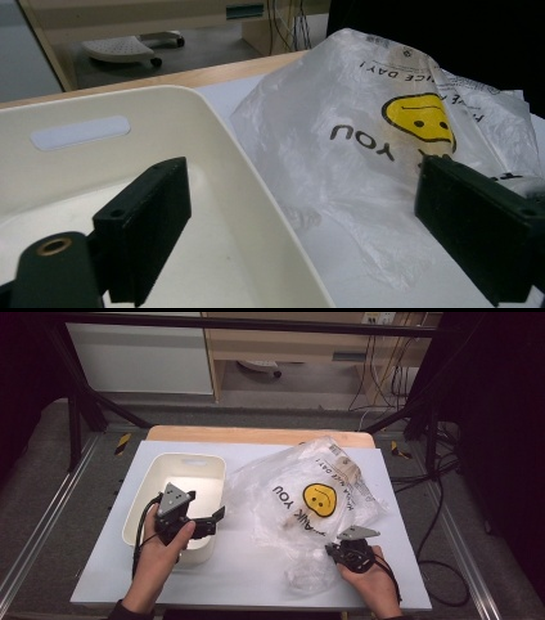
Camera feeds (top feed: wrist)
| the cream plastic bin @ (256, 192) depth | 6.9 in |
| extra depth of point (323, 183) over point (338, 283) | 3.0 in |
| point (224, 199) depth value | 9.7 in |
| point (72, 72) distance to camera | 57.1 in |
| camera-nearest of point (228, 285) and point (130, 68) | point (228, 285) |
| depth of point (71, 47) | 69.3 in |
